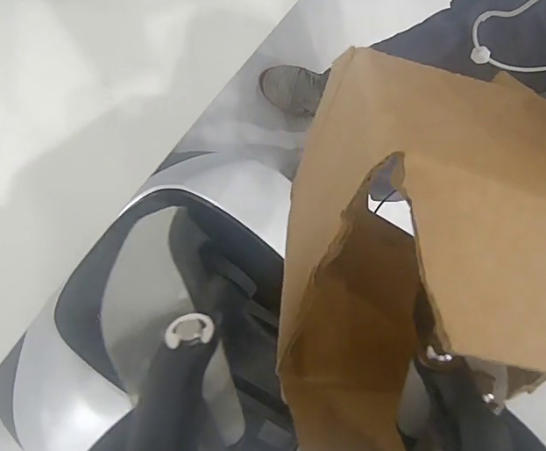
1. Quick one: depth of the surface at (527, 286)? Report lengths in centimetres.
7.4 cm
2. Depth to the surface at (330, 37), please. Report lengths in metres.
1.219 m
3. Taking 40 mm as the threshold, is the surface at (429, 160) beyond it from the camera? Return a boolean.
true
